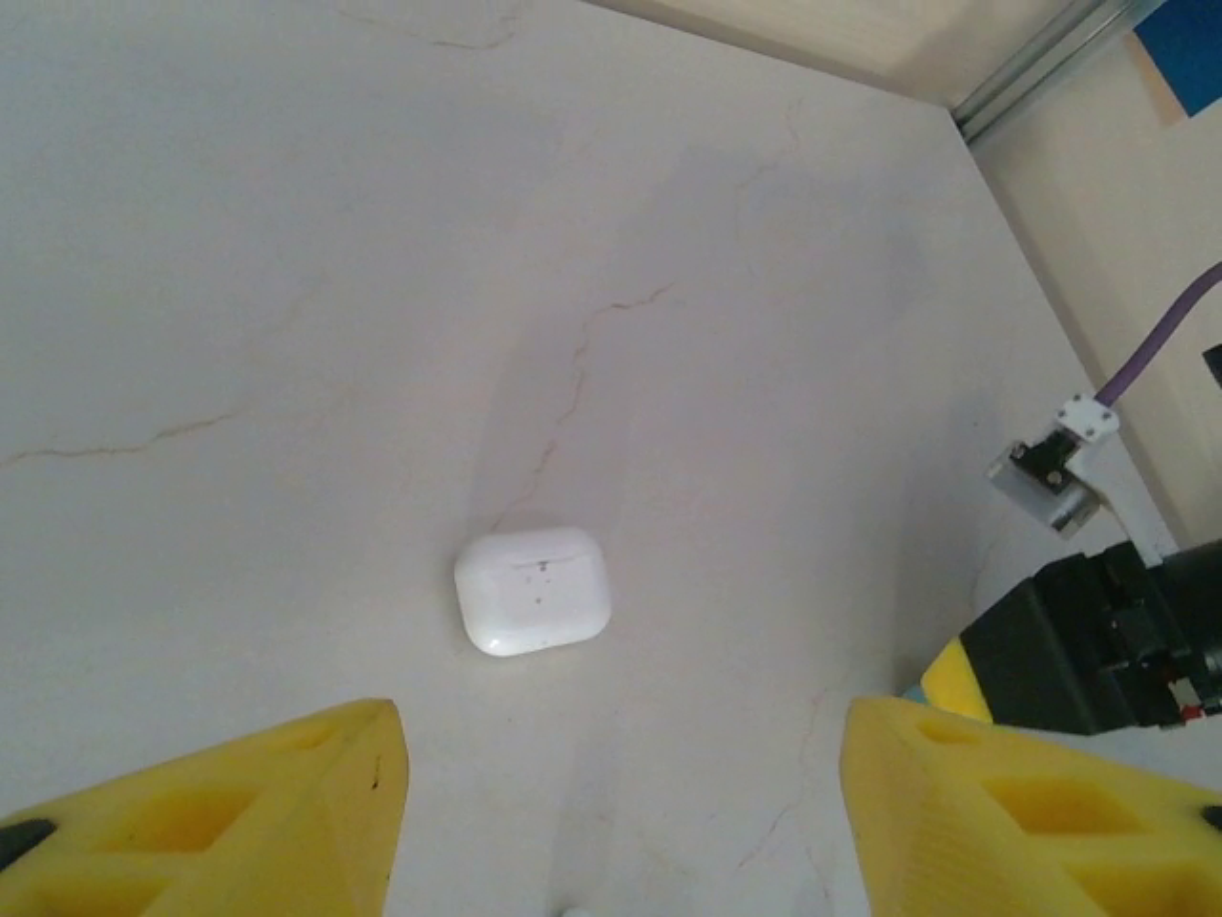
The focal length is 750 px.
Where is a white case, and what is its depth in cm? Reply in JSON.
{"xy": [535, 591], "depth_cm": 27.3}
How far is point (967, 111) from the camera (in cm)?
72.9
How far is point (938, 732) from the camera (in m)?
0.08
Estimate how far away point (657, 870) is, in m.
0.27
